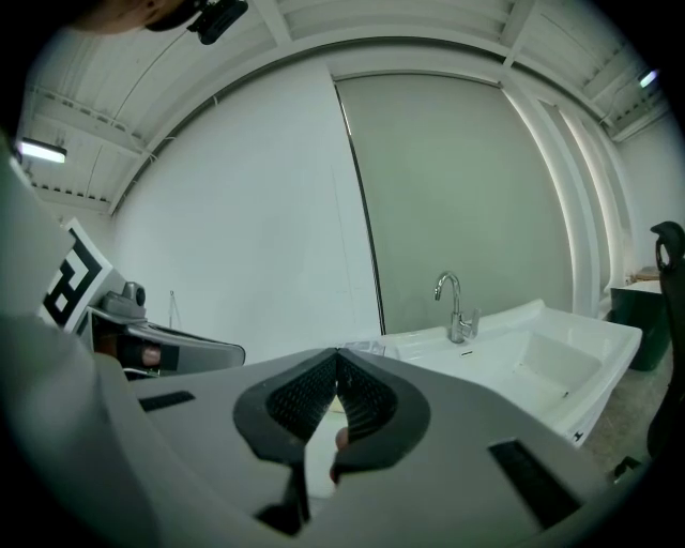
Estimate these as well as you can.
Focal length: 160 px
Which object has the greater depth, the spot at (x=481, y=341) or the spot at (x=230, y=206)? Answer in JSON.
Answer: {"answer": "spot at (x=230, y=206)"}
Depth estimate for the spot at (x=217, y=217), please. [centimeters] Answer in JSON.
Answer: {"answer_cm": 71.6}
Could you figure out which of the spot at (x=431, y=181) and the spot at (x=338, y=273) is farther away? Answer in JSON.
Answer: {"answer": "spot at (x=431, y=181)"}
